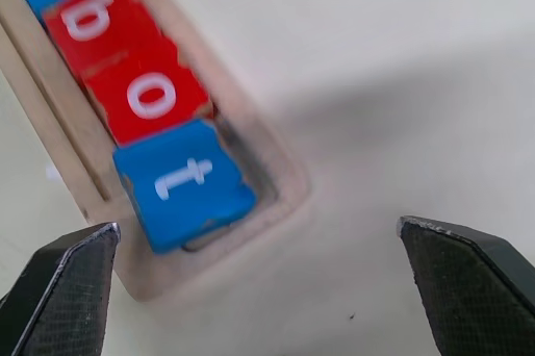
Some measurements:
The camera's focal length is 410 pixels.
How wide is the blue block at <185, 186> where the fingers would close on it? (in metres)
approx. 0.029 m
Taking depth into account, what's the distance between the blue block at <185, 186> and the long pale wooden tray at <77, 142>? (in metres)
approx. 0.043 m
